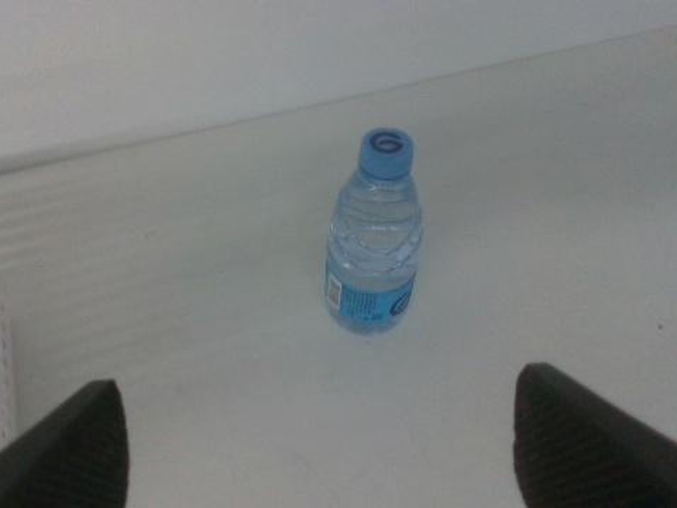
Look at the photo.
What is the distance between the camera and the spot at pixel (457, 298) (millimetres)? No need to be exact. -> Roughly 516mm
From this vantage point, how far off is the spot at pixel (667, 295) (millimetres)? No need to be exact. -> Roughly 524mm
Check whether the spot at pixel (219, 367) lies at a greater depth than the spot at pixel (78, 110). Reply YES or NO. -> NO
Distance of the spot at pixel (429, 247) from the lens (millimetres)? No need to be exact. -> Roughly 551mm
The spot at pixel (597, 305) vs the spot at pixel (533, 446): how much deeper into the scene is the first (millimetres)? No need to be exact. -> Roughly 403mm
